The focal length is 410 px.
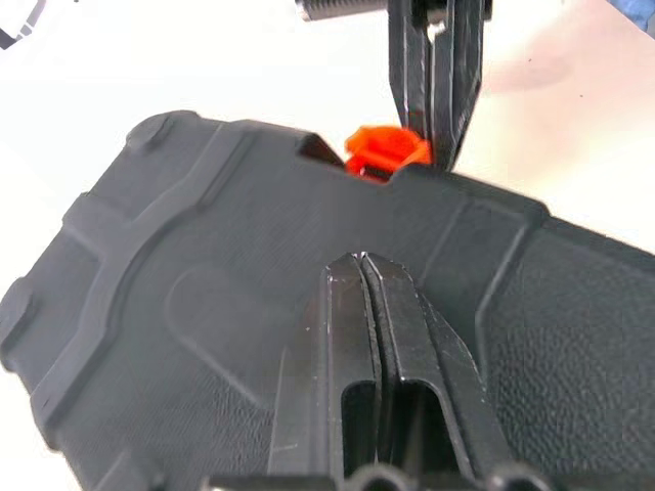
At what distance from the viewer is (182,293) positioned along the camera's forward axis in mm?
129

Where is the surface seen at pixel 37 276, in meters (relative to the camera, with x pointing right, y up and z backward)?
(-0.126, -0.012, -0.171)

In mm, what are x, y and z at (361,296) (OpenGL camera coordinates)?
(6, -9, -78)

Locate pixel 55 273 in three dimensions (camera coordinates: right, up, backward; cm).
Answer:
(-11.5, -1.1, -16.7)

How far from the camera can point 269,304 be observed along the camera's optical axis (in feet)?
0.373

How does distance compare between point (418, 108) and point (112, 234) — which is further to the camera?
point (112, 234)

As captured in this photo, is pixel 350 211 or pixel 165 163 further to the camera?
pixel 165 163

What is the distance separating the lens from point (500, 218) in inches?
3.83

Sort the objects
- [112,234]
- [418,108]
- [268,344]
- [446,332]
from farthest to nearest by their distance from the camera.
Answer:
[112,234] > [418,108] > [268,344] > [446,332]

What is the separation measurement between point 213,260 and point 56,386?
0.237 ft

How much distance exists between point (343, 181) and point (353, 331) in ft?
0.210

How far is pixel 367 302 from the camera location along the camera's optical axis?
0.077 meters

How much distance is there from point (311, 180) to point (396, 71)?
48mm

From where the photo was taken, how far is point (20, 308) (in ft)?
0.539

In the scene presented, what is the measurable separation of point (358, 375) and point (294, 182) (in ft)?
0.265

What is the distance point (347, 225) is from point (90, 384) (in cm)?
10.0

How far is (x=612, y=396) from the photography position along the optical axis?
0.253 ft

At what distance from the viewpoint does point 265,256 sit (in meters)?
0.122

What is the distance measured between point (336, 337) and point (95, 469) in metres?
0.099

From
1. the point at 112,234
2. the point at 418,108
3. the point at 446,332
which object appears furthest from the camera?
the point at 112,234

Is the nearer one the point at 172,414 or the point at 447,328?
the point at 447,328

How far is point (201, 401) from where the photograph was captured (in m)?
0.110

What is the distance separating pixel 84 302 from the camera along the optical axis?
15.0 cm
